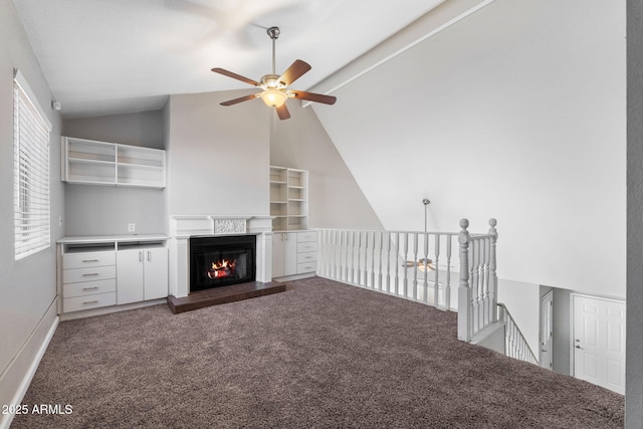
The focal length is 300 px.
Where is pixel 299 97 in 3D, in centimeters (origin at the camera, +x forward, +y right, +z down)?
(300, -21, -115)

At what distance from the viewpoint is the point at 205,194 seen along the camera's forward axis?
14.1 feet

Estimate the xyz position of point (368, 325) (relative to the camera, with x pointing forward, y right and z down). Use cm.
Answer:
(309, 47, 112)

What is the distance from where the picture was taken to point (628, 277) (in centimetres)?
77

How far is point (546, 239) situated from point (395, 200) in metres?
2.64

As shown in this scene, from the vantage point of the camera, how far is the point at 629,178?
2.47 ft

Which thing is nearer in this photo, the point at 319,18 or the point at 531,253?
the point at 319,18

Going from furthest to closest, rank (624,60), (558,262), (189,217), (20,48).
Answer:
(558,262) > (189,217) > (624,60) > (20,48)

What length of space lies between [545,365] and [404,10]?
6.74 m

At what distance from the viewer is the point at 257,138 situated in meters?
4.82

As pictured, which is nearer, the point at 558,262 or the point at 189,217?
the point at 189,217

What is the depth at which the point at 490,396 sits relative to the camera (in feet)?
6.01

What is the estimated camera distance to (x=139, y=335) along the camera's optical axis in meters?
2.88

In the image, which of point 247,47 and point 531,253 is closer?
point 247,47

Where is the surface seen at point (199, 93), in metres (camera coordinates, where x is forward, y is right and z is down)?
(4.24, -1.70, -1.68)

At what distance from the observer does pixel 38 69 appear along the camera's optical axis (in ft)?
8.36

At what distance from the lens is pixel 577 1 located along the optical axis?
8.68 feet

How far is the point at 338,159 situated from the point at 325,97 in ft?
12.4

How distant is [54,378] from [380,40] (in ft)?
14.7

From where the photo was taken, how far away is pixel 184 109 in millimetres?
4117

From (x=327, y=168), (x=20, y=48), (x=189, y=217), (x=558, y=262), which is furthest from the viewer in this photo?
(x=327, y=168)

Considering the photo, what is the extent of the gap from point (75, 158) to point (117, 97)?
89cm

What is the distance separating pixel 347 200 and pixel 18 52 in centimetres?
550
